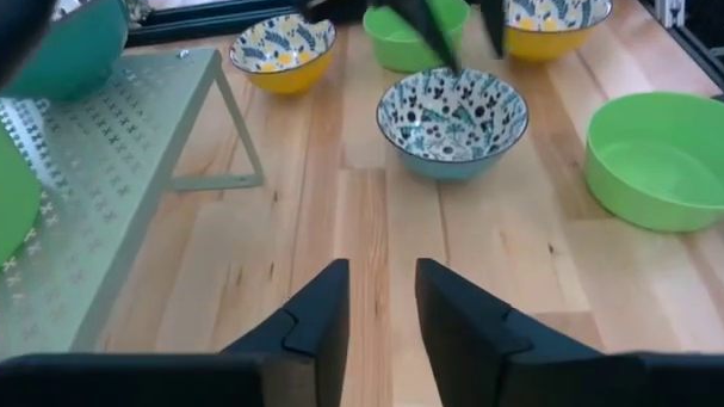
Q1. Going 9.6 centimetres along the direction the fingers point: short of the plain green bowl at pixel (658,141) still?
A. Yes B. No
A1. A

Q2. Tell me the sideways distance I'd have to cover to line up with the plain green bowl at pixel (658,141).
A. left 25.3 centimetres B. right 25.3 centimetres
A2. B

